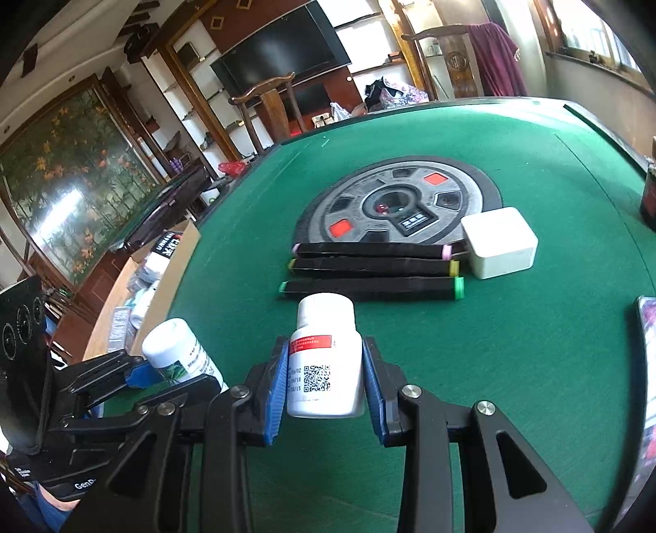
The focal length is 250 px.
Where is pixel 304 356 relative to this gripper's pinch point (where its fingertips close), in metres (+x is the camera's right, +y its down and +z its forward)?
(-0.010, -0.003, -0.027)

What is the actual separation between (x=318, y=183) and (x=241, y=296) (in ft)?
0.70

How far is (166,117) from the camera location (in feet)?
7.76

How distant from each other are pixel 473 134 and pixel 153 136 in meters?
3.82

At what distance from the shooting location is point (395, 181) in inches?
11.08

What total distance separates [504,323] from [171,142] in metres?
3.90

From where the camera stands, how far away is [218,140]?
8.119 feet

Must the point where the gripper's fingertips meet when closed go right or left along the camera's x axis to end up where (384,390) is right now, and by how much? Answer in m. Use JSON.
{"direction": "right", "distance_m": 0.019}

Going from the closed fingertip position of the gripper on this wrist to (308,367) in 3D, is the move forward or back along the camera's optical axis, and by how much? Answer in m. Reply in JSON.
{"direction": "back", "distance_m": 0.031}

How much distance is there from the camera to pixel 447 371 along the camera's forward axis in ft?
0.42

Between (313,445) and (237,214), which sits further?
(237,214)

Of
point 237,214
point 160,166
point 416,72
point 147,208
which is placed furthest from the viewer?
point 160,166

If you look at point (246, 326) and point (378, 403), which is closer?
point (378, 403)

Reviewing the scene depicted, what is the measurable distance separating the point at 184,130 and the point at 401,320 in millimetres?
3482

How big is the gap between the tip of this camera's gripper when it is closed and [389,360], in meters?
0.05

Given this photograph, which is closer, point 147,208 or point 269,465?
point 269,465

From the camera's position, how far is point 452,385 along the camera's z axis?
0.395 feet

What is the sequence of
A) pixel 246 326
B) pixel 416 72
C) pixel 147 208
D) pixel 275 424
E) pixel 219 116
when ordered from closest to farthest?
1. pixel 275 424
2. pixel 246 326
3. pixel 416 72
4. pixel 147 208
5. pixel 219 116

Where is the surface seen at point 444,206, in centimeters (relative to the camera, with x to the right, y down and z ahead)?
(11.4, -6.9, 21.8)

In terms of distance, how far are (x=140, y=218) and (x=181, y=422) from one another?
6.441 ft

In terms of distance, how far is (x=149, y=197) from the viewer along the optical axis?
2576mm

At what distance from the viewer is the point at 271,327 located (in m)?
0.21

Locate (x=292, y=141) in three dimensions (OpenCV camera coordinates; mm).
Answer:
(-97, -395, 653)

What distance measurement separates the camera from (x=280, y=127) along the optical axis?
3.345 ft

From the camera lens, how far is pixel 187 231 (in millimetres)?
383

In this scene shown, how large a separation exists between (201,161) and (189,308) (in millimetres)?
3321

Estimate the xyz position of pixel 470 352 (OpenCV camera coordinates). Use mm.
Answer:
(85, 44, 128)
